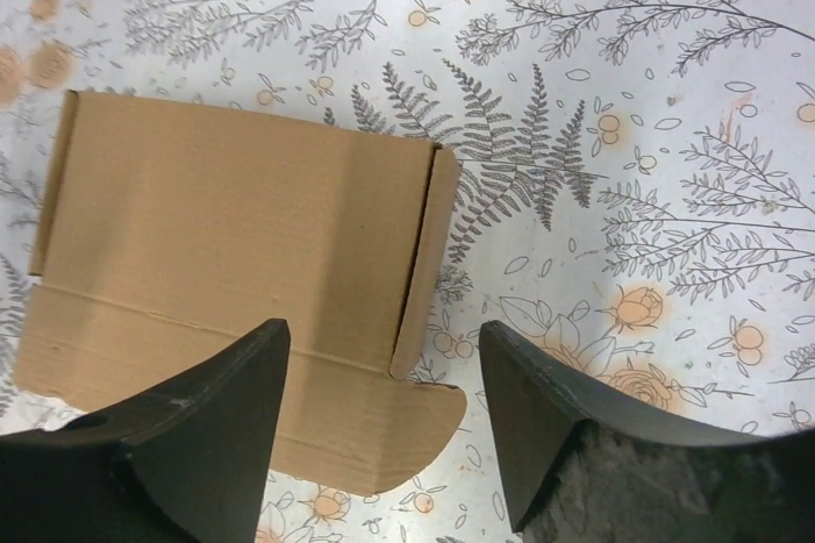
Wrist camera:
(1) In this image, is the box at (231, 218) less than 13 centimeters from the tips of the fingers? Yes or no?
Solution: Yes
